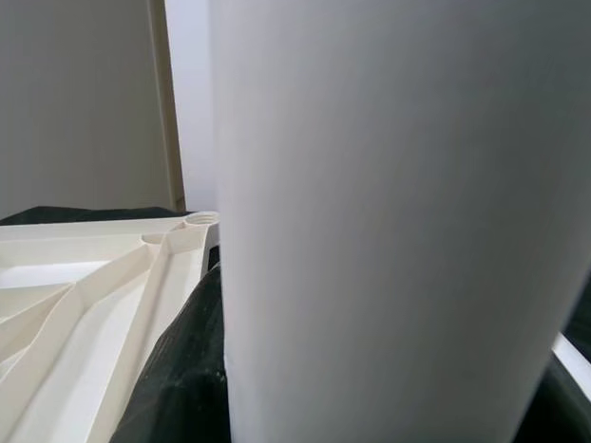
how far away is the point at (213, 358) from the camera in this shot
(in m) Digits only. 0.07
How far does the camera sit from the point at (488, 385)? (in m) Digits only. 0.06
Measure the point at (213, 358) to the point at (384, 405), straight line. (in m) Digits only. 0.03
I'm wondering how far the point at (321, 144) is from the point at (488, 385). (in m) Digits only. 0.05
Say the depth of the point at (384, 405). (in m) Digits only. 0.06
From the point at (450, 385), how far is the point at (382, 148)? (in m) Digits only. 0.04
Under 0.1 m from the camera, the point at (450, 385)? Yes
